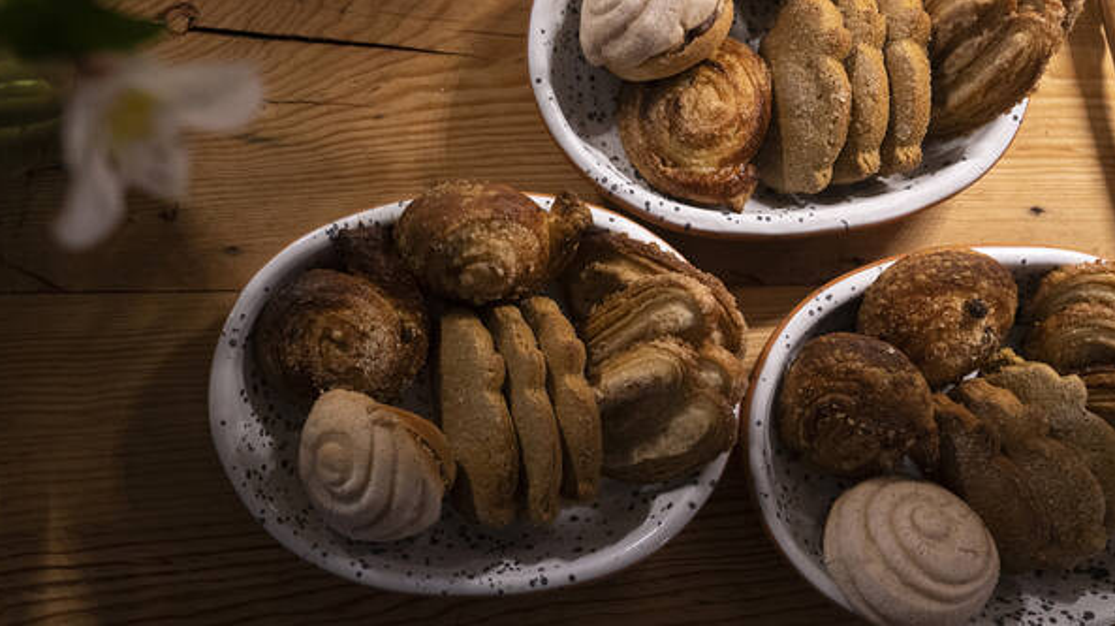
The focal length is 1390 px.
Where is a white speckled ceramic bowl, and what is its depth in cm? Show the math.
Pixel: (454, 538)
Opposite edges: (213, 391), (642, 557)
Size in the image = sqrt((642 - 213)**2 + (557 - 391)**2) = 460 px
True size ~ 19.3 cm
Depth = focal length * true size / size in the image = 1390 * 19.3 / 460 = 58.3 cm
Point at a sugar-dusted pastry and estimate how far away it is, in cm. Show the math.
Pixel: (476, 418)
Opposite edges: (457, 307), (495, 525)
Size in the image = sqrt((495 - 457)**2 + (525 - 307)**2) = 221 px
True size ~ 9.1 cm
Depth = focal length * true size / size in the image = 1390 * 9.1 / 221 = 57.2 cm
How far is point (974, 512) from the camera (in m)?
0.601
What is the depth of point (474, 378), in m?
0.571
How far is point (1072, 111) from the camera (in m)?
0.747
